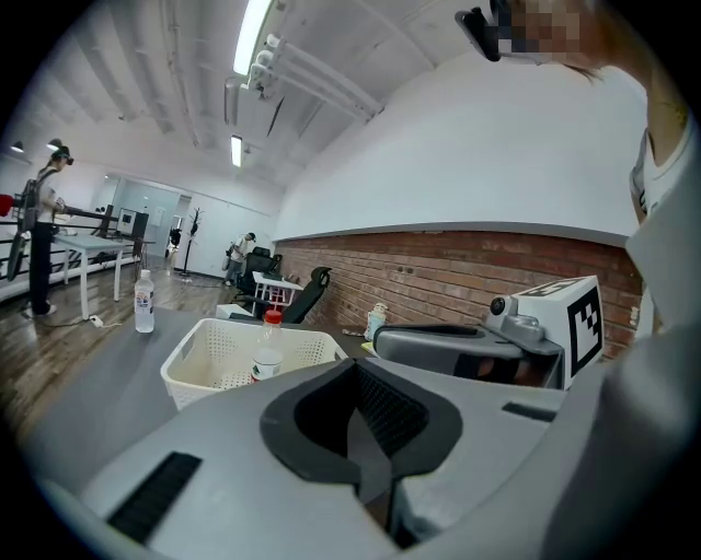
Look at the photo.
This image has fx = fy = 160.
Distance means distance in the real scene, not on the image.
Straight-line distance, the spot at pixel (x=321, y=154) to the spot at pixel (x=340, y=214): 203 centimetres.
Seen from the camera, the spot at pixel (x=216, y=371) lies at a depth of 35 centimetres.
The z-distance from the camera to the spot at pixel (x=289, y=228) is 298 centimetres.
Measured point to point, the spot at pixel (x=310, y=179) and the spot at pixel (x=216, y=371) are 302 centimetres apart.
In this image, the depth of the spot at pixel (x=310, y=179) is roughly 262 centimetres.
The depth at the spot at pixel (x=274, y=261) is 339 centimetres.
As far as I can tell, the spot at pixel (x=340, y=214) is 145 centimetres from the camera.
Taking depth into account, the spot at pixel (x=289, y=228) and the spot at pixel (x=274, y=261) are 88 centimetres apart.
